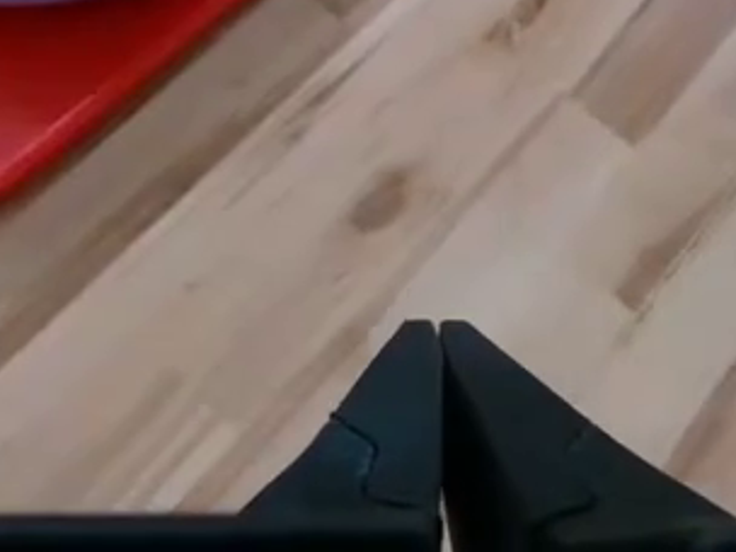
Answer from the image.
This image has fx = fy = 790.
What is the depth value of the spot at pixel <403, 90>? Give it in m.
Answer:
0.357 meters or so.
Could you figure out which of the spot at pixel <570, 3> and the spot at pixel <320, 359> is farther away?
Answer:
Farther: the spot at pixel <570, 3>
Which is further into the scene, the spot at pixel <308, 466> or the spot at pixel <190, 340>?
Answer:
Probably the spot at pixel <190, 340>.
